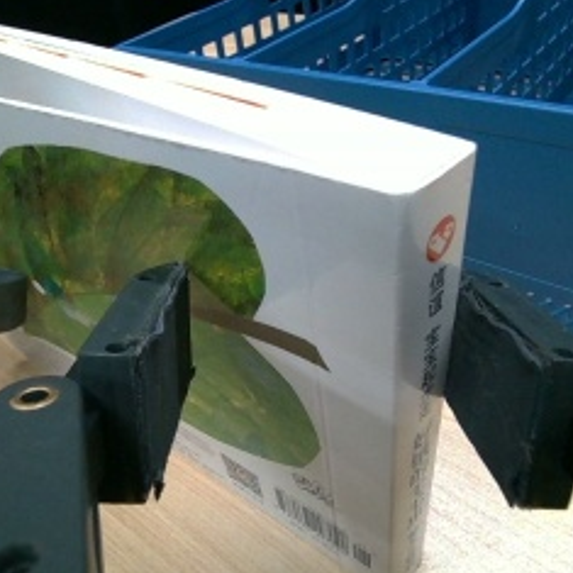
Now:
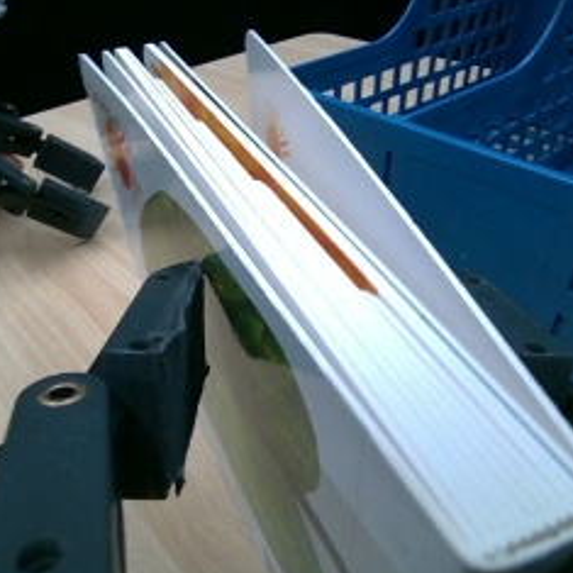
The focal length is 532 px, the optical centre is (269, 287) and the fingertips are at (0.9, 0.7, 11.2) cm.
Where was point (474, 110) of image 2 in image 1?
[318, 46]
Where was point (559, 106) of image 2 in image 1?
[407, 34]
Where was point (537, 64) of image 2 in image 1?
out of view
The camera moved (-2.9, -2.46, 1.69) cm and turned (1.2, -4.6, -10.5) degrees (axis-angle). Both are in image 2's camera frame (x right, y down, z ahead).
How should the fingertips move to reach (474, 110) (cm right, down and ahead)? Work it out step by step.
In image 1: (318, 46)
Lens distortion: small
Without the rotation = (318, 46) rotated by (-1.2, 4.6, 10.5) degrees = (403, 73)
Parallax in x = 403 − 474 = -71 px
Pixels from centre = 403 − 269 = 134 px
Depth = (focal length × move right − pixels from centre × move ahead) ÷ parallax = (532 × (-2.9) − 134 × 1.69) ÷ (-71) = (-1542.8 − 226.46) ÷ (-71) = -1769.26 ÷ (-71) = 24.9 cm
Right of the camera = (x − centre x) × depth ÷ focal length = (474 − 269) × 24.9 ÷ 532 = 9.6 cm
Down from the camera = (y − centre y) × depth ÷ focal length = (110 − 287) × 24.9 ÷ 532 = -8.3 cm
Offset = (right, down, depth) − fingertips = (9.6, -8.3, 24.9) − (0.9, 0.7, 11.2) = (8.7, -9.0, 13.7) cm
Between the fingers? no
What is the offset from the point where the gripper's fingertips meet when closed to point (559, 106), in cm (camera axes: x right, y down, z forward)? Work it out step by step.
In image 1: (407, 34)
Lens distortion: small
Without the rotation = (407, 34) rotated by (-1.2, 4.6, 10.5) degrees = (496, 74)
Parallax in x = 496 − 559 = -63 px
Pixels from centre = 496 − 269 = 227 px
Depth = (focal length × move right − pixels from centre × move ahead) ÷ parallax = (532 × (-2.9) − 227 × 1.69) ÷ (-63) = (-1542.8 − 383.63) ÷ (-63) = -1926.43 ÷ (-63) = 30.6 cm
Right of the camera ≈ 16.9 cm
Down from the camera ≈ -10.5 cm
Offset = (right, down, depth) − fingertips = (16.9, -10.5, 30.6) − (0.9, 0.7, 11.2) = (16.0, -11.2, 19.4) cm
Between the fingers? no
